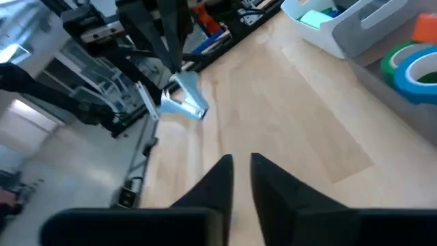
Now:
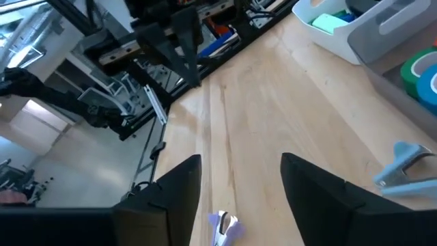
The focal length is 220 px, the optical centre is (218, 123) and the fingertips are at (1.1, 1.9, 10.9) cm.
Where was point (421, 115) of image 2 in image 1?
[399, 104]
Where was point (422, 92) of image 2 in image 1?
[400, 82]
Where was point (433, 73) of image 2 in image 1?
[409, 63]
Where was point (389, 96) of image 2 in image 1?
[371, 86]
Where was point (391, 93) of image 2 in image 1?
[373, 84]
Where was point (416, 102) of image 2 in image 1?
[395, 92]
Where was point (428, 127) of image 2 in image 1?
[406, 114]
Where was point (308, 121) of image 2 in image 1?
[297, 114]
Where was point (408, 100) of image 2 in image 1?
[388, 90]
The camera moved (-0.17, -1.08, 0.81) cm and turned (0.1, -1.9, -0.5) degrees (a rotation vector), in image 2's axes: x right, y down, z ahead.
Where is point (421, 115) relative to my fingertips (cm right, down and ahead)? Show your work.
Match in image 1: (399, 104)
Lens distortion: small
Without the rotation = (399, 104) rotated by (-0.1, 1.9, 0.5) degrees = (412, 106)
Disparity in x = 412 − 421 = -9 px, too small to triangulate
Estimated depth ≈ 21.2 cm
Right of the camera ≈ 19.8 cm
Down from the camera ≈ -0.8 cm
Offset = (right, down, depth) − fingertips = (19.8, -0.8, 21.2) − (1.1, 1.9, 10.9) = (18.7, -2.7, 10.3) cm
Would closing now pinch that exact spot? no
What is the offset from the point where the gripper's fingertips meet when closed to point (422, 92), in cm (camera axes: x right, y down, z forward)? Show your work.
Match in image 1: (400, 82)
Lens distortion: small
Without the rotation = (400, 82) rotated by (-0.1, 1.9, 0.5) degrees = (413, 83)
Disparity in x = 413 − 422 = -9 px, too small to triangulate
Estimated depth ≈ 20.3 cm
Right of the camera ≈ 19.1 cm
Down from the camera ≈ -2.9 cm
Offset = (right, down, depth) − fingertips = (19.1, -2.9, 20.3) − (1.1, 1.9, 10.9) = (18.0, -4.8, 9.4) cm
Would closing now pinch that exact spot? no
